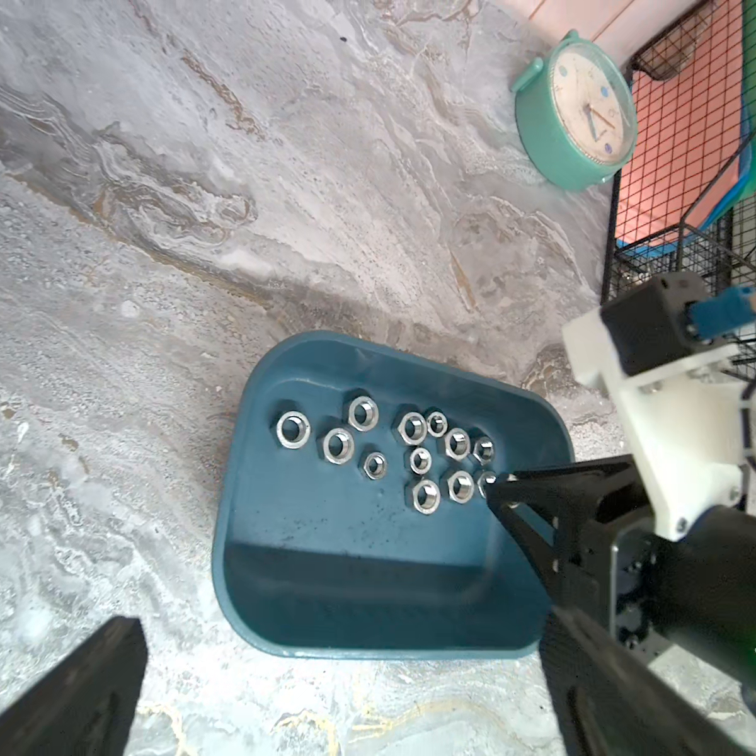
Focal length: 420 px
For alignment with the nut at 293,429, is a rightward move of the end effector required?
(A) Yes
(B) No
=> (B) No
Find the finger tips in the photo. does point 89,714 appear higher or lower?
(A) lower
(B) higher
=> (A) lower
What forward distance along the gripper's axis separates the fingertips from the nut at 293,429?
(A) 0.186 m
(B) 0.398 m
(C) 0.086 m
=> (A) 0.186 m
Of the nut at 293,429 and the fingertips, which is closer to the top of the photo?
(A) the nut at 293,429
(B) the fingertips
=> (A) the nut at 293,429
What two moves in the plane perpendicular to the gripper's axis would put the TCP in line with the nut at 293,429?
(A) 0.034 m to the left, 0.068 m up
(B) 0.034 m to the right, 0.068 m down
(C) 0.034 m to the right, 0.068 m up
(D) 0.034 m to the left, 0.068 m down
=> (D) 0.034 m to the left, 0.068 m down
